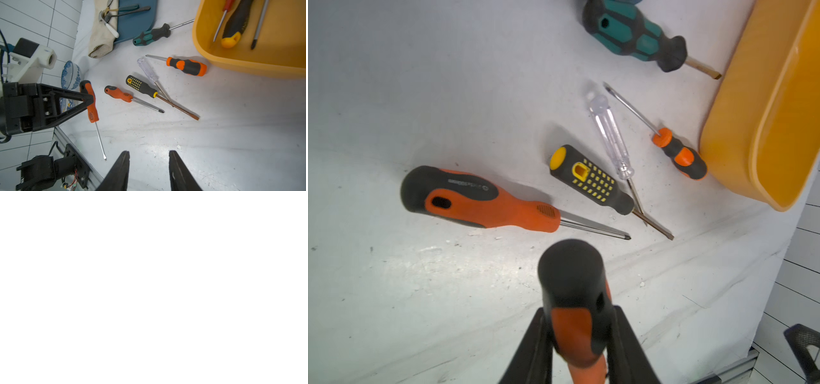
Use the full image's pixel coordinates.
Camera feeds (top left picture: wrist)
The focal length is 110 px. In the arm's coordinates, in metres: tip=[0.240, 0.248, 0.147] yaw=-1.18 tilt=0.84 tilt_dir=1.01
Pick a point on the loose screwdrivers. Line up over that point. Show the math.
Loose screwdrivers: pixel (144, 87)
Where the gripper would land: (187, 135)
Error right in the image ≈ -0.086 m
Error up in the image ≈ 0.095 m
Image right, in the arm's axes = (cos(yaw), sin(yaw)) = (cos(-1.18), sin(-1.18)) = (0.381, -0.925)
Image up, in the arm's axes = (-sin(yaw), cos(yaw)) = (0.925, 0.381)
Move = error right × image right + error up × image up = -0.086 × (0.381, -0.925) + 0.095 × (0.925, 0.381) = (0.055, 0.116) m
Goal = tip + move = (0.240, 0.248) + (0.055, 0.116) = (0.295, 0.364) m
Length of the move = √(0.055² + 0.116²) = 0.128 m
Already lined up (within 0.02 m)? 0.128 ≥ 0.02, so no
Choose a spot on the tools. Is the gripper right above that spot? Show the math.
Tools: pixel (235, 24)
Where the gripper would land: (187, 135)
Error right in the image ≈ 0.088 m
Error up in the image ≈ 0.158 m
Image right, in the arm's axes = (cos(yaw), sin(yaw)) = (cos(-1.18), sin(-1.18)) = (0.381, -0.925)
Image up, in the arm's axes = (-sin(yaw), cos(yaw)) = (0.925, 0.381)
Move = error right × image right + error up × image up = 0.088 × (0.381, -0.925) + 0.158 × (0.925, 0.381) = (0.180, -0.021) m
Goal = tip + move = (0.240, 0.248) + (0.180, -0.021) = (0.420, 0.227) m
Length of the move = √(0.180² + (-0.021)²) = 0.181 m
Lined up (within 0.02 m)? 0.181 ≥ 0.02, so no
